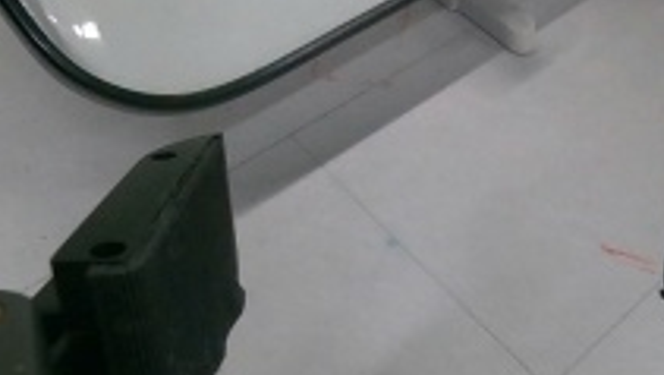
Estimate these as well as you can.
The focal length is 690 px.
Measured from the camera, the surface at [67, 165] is 7.2 inches away.
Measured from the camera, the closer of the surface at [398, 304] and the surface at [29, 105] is the surface at [398, 304].
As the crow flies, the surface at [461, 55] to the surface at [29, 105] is 4.7 inches.
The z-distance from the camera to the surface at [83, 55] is 5.7 inches.
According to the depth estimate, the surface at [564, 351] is 5.8 inches from the camera.
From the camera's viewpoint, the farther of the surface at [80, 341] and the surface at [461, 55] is the surface at [461, 55].
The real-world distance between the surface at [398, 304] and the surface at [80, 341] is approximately 3.4 inches.
